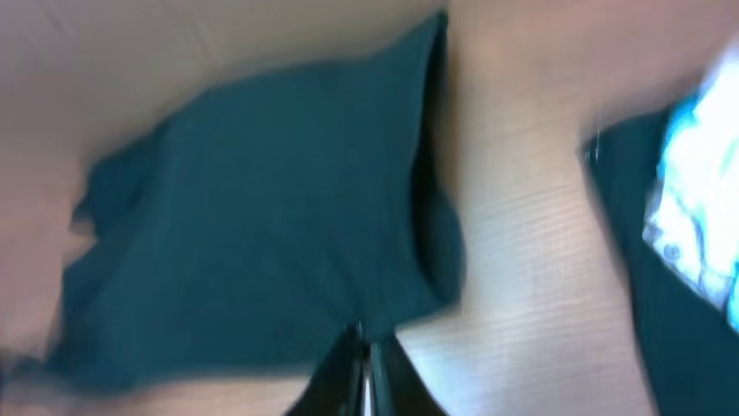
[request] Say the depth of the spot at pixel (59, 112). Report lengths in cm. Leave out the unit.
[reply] 50.4
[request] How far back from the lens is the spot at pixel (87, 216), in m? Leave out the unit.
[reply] 0.604
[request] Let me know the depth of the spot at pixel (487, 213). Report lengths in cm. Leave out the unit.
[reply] 43.6
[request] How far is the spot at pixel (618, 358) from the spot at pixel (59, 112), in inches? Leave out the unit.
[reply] 28.8
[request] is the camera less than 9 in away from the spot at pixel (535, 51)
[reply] No
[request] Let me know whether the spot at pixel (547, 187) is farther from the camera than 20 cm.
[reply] Yes
